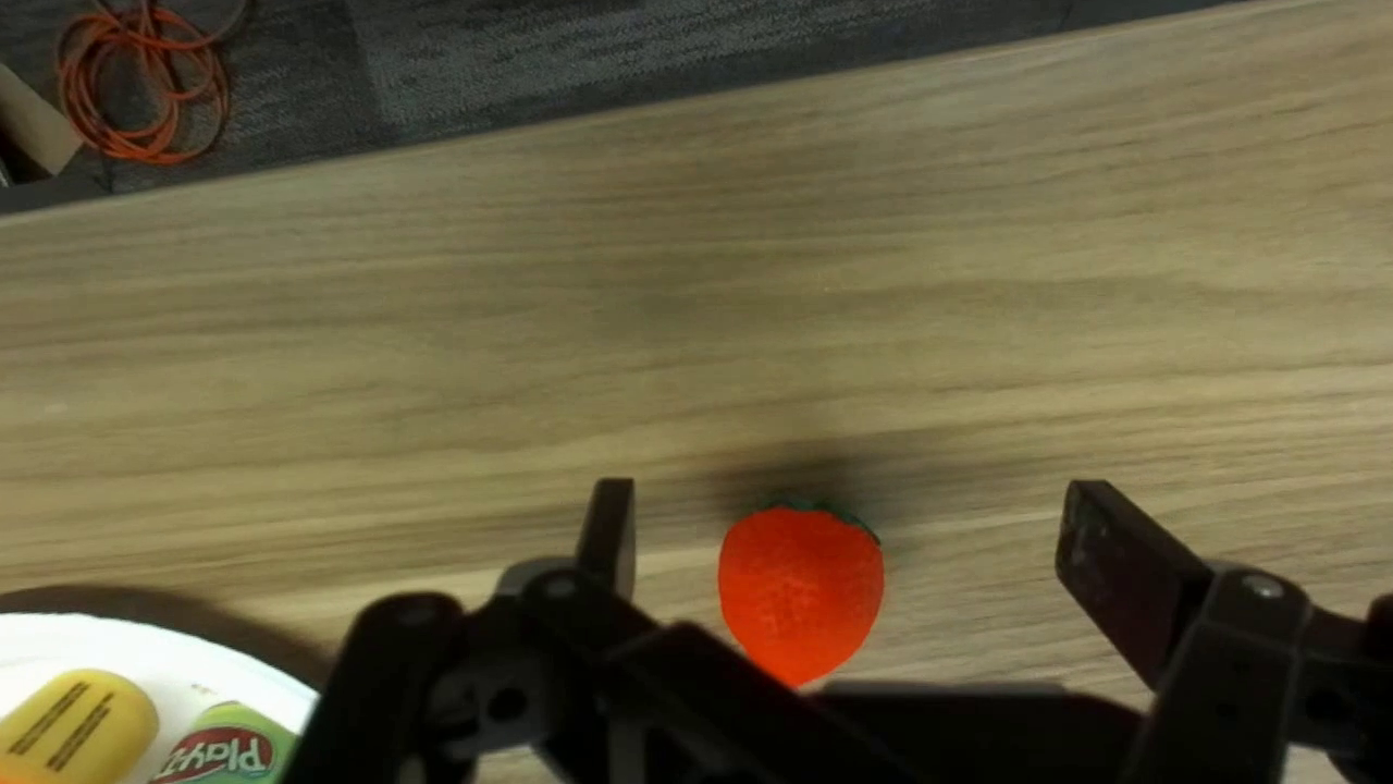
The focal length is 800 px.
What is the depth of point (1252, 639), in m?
0.096
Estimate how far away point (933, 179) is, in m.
0.200
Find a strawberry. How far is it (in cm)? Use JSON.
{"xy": [800, 595], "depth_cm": 19.7}
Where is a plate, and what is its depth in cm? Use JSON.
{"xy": [151, 653], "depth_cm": 22.9}
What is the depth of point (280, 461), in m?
0.228
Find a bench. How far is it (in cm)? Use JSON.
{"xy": [763, 294], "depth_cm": 21.0}
